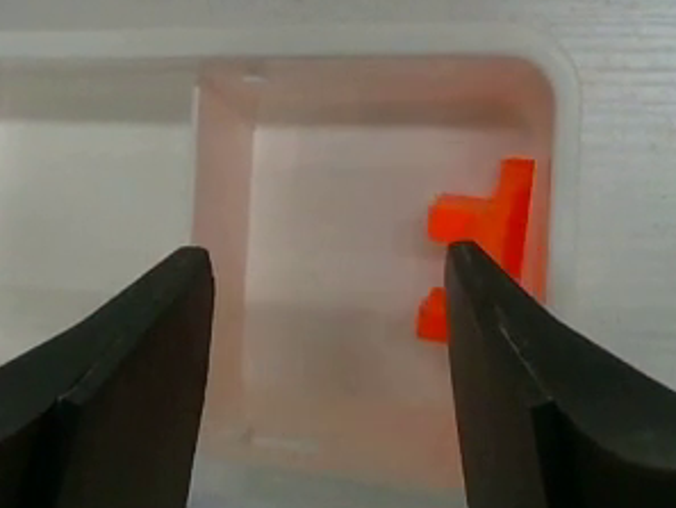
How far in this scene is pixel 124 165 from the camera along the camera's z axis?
263mm

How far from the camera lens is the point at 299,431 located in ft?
0.82

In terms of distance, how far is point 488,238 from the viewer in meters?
0.23

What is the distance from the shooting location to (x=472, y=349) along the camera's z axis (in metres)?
0.12

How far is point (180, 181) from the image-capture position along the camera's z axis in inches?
10.15

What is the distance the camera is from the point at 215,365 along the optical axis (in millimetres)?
244

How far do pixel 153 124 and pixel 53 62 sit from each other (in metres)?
0.06

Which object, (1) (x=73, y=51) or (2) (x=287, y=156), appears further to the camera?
(2) (x=287, y=156)

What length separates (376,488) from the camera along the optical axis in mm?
250

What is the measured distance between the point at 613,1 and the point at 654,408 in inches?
6.72

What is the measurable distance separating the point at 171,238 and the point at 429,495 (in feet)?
0.33

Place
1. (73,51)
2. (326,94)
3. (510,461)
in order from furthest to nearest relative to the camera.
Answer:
(326,94), (73,51), (510,461)

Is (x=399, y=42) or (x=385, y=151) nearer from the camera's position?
(x=399, y=42)

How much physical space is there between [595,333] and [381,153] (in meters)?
0.07

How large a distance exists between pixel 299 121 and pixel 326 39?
0.06m

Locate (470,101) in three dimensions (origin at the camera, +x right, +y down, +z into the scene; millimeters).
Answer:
(34, -39, 227)

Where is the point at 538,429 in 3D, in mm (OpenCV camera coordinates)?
(17, 15, 78)

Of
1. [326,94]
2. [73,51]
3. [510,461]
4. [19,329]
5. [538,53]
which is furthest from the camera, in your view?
[19,329]

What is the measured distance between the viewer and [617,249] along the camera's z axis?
0.751 feet

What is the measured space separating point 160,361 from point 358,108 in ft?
0.45

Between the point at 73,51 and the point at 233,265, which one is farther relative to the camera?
the point at 233,265

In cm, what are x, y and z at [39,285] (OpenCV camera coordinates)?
(-9.0, 0.9, 27.6)

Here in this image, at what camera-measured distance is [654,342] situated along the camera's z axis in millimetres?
228
